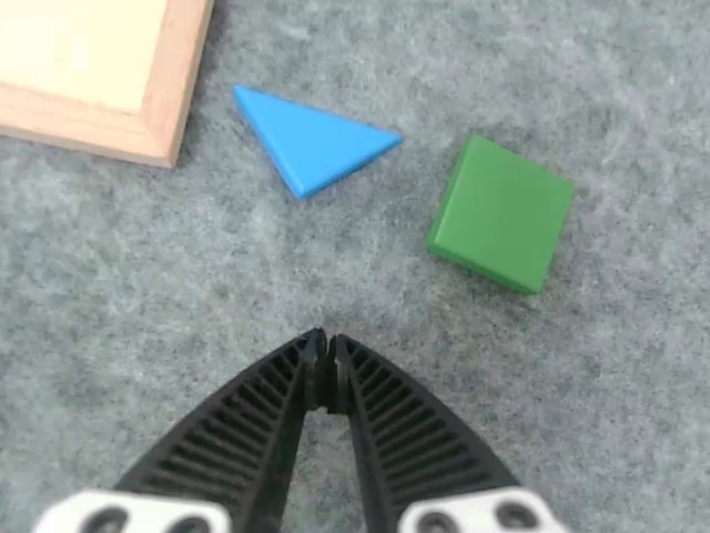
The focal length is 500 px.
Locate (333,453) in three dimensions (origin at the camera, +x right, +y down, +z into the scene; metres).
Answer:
(-0.009, 0.050, 0.135)

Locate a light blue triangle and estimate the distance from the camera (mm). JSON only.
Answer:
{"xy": [312, 144], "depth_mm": 136}

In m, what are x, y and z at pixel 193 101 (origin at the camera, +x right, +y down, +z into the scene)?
(-0.047, -0.046, 0.139)

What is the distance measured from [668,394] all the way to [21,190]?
195mm

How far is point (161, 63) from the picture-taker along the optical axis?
0.426 feet

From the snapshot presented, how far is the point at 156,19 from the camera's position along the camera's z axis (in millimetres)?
137

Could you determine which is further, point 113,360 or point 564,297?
point 564,297

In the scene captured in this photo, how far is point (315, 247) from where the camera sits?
0.14 metres

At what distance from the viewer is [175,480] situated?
7.8 cm

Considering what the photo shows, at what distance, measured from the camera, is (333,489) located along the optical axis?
134 millimetres

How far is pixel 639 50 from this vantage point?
0.17m

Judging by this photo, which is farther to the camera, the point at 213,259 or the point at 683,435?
the point at 683,435

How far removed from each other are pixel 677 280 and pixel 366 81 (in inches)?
4.65

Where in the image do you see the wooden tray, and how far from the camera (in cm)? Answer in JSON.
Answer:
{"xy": [178, 94], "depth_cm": 12.9}

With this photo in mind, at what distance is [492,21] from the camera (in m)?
0.16

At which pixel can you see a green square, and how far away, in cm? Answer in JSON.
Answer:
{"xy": [503, 210], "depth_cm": 14.3}

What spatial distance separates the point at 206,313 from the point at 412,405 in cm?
6.3

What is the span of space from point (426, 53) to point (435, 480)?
125 mm

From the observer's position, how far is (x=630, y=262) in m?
0.16
